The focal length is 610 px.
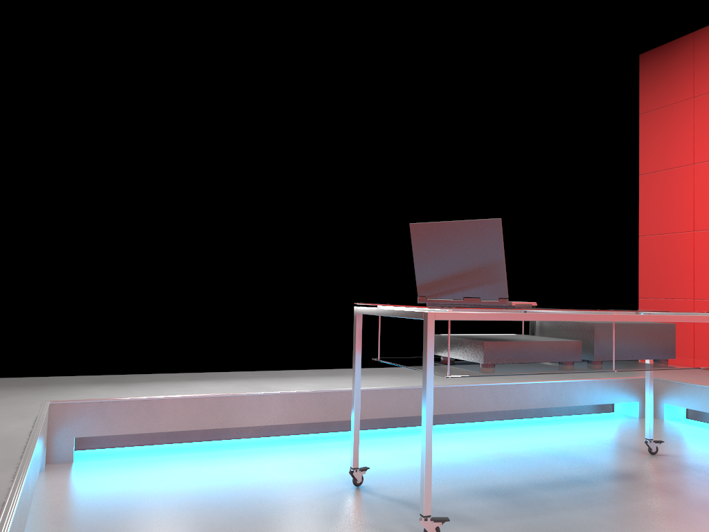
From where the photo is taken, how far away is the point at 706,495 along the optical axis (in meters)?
2.31

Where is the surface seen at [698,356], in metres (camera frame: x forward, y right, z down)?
(4.44, 2.49, 0.65)

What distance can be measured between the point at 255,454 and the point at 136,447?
55 cm

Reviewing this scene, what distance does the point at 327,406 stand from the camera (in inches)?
118

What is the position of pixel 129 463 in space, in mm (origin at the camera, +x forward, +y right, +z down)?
(2547, -935, 817)

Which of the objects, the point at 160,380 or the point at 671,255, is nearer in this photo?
the point at 160,380

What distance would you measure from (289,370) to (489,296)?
197cm

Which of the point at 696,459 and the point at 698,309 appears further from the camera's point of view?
the point at 698,309

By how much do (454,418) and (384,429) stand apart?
0.46 m

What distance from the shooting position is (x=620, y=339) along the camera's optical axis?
7.69ft

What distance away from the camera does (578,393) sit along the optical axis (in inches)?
143

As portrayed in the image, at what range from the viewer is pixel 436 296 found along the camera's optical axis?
2148 millimetres

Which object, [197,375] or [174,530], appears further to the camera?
[197,375]

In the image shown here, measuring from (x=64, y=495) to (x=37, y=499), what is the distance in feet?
0.27

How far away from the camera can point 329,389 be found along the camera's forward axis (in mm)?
3015

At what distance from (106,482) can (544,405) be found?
2368 mm

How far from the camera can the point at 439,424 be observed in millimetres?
3476

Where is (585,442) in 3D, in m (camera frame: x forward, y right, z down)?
(3.13, 1.18, 0.90)

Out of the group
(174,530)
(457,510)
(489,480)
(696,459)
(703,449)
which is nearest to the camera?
(174,530)

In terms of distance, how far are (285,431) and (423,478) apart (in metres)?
1.43

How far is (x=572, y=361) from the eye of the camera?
2.25 metres

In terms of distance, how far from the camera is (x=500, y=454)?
2837 millimetres

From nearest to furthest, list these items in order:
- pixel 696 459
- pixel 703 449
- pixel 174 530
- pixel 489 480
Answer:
pixel 174 530, pixel 489 480, pixel 696 459, pixel 703 449
